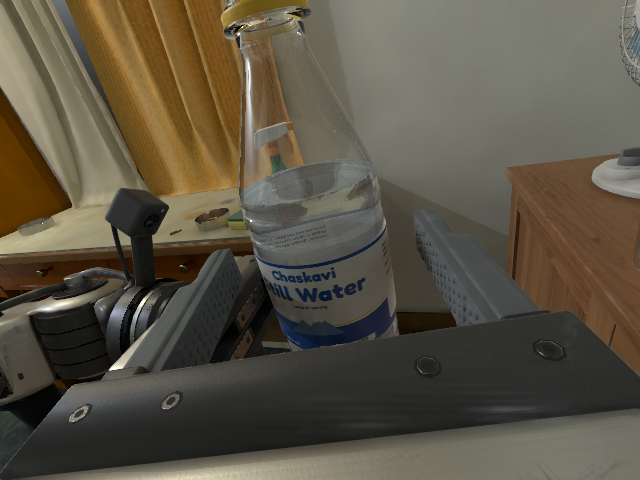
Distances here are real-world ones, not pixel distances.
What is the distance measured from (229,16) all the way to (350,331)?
0.420 feet

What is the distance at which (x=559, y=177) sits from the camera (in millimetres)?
607

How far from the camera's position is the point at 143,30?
100.0 centimetres

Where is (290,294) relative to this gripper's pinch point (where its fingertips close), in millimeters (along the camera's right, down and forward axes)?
(-14, 20, -20)

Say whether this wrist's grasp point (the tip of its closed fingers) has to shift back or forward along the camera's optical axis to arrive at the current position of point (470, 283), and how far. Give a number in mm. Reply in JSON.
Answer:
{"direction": "back", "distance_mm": 61}

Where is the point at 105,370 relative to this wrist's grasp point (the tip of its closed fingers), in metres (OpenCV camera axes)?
(-0.159, 0.092, 0.073)

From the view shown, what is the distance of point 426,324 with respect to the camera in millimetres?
1351

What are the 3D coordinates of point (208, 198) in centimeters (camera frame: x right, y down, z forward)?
(-41.3, -15.4, 113.8)

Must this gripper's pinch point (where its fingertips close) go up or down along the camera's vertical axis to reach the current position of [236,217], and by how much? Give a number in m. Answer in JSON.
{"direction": "up", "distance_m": 0.061}

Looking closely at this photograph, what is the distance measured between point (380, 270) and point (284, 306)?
0.152ft

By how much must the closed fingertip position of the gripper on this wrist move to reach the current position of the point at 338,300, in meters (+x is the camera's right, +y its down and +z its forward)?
(0.006, 0.022, -0.023)

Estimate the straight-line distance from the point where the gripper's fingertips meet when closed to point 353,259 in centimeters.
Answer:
3.2

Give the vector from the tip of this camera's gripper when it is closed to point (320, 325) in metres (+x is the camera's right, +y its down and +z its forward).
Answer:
(-0.001, 0.034, -0.016)

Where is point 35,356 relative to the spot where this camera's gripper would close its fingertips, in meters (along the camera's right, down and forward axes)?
(-0.197, 0.076, 0.058)

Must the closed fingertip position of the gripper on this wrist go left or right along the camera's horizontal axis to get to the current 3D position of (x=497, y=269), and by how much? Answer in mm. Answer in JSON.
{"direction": "right", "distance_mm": 53}

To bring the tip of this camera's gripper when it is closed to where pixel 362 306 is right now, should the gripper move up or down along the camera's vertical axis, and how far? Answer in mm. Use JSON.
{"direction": "down", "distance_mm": 25}

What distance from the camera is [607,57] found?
78.4 centimetres

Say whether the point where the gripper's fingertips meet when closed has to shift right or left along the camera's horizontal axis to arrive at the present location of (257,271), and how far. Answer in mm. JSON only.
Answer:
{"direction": "left", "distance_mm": 46}

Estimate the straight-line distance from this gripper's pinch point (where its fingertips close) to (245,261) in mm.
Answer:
98
